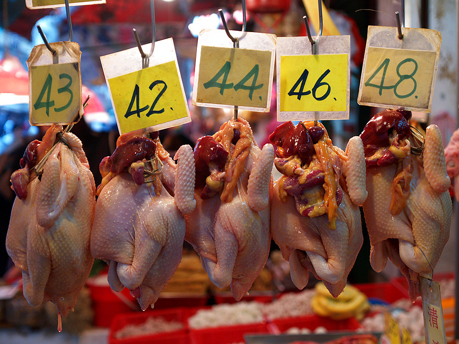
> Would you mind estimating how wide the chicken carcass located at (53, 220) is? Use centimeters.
14
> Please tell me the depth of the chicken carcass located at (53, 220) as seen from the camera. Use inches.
37
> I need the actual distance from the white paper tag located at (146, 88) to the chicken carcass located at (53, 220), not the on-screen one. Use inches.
11
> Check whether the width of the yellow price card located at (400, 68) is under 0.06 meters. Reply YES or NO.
NO
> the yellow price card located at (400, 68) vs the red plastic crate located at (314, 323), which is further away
red plastic crate
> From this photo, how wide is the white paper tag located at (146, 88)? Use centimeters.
13
